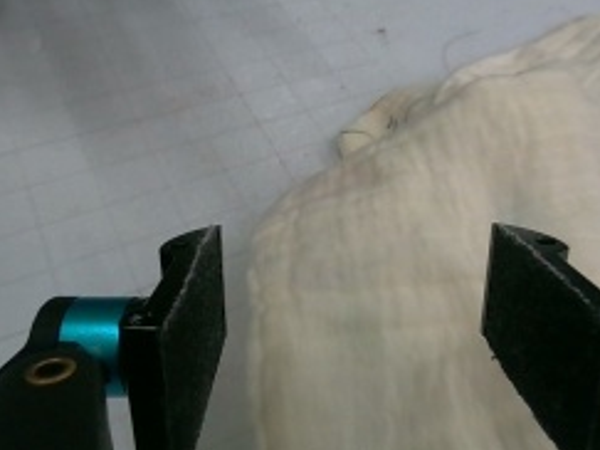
From this vantage point, how far off is the spot at (161,238), in cm?

From the lens, the spot at (161,238) is about 19.5 cm away.

Tell me how far into the scene the spot at (238,424) sits, measured from the camera. (in cm)

In this image, the depth of the spot at (238,424) is roughly 15.9 cm.

What's the additional depth of the spot at (290,48) compared with the spot at (537,367), in cm?

The depth of the spot at (290,48) minus the depth of the spot at (537,367) comes out to 19.3 cm.

Give me the depth of the spot at (223,6). (in cm)

The range from the camera to the spot at (223,6) is 28.4 cm.

What is the distance between the camera and the spot at (364,18), in cm?

The distance from the camera to the spot at (364,18) is 29.0 cm.

Tell me the distance between the spot at (238,424) and the spot at (537,367). (in cm)

The direct distance between the spot at (238,424) and the spot at (537,367) works out to 10.6 cm.

